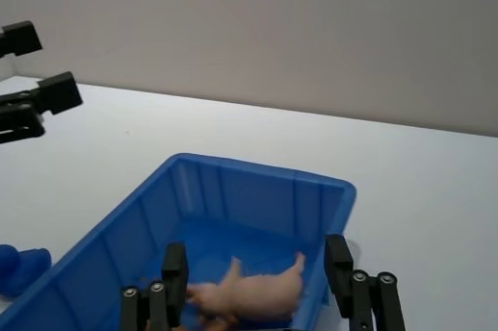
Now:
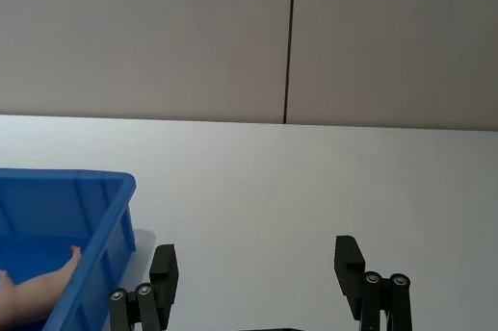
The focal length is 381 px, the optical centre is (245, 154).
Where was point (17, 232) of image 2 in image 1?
[230, 218]
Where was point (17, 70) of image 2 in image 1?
[228, 61]
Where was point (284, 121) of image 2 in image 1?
out of view
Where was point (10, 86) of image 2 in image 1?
[219, 74]
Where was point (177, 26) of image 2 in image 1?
[396, 21]
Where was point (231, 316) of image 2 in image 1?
out of view
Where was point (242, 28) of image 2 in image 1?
[476, 24]
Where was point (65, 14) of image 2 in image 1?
[280, 9]
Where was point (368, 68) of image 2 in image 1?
out of view
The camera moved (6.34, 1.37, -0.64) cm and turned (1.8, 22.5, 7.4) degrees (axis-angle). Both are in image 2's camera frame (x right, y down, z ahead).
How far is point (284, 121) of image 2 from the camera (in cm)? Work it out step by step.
In image 1: out of view, so can't triangulate
Estimated depth: about 57.2 cm
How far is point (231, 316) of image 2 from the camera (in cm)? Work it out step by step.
In image 1: out of view, so can't triangulate
Estimated depth: about 29.3 cm
